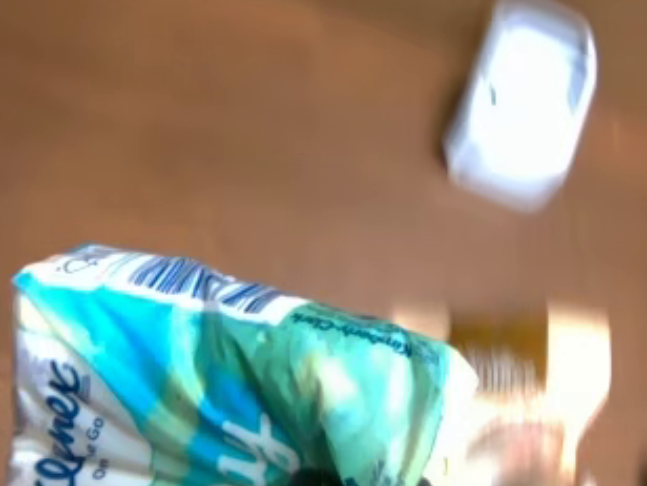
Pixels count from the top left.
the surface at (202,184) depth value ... 52.7 cm
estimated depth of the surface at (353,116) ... 58.3 cm
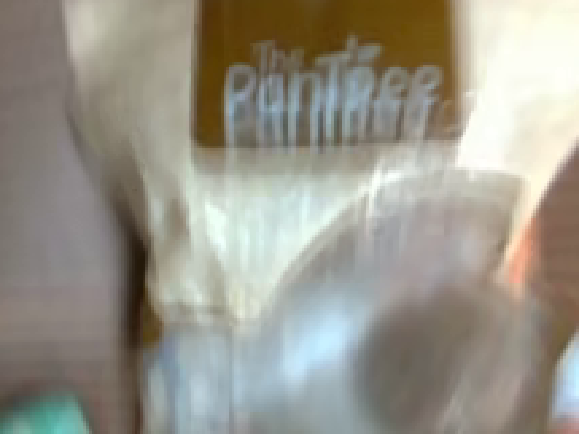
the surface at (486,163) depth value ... 22.5 cm
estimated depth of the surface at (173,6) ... 25.0 cm
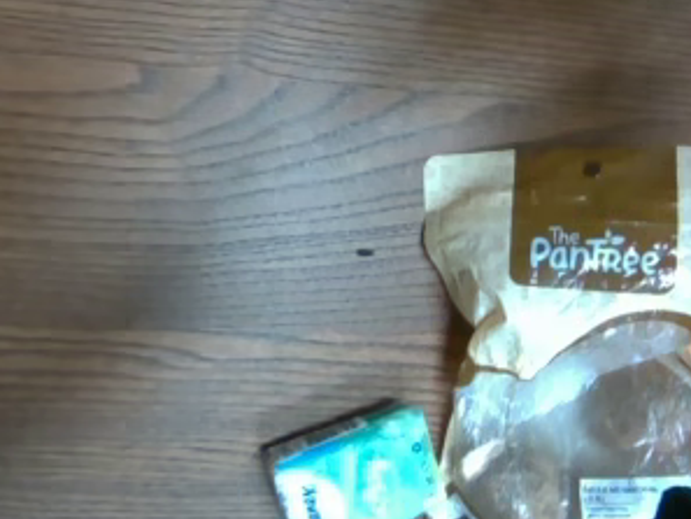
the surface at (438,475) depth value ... 36.3 cm
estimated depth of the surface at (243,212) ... 35.7 cm
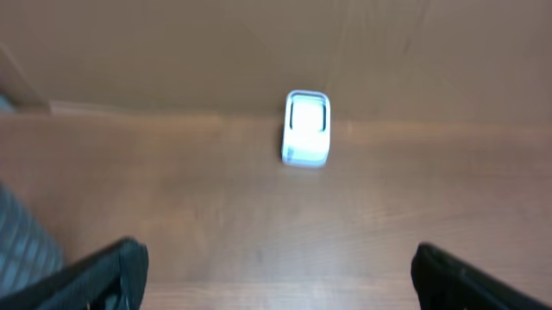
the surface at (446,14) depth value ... 50.2 cm
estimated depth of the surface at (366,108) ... 67.4 cm
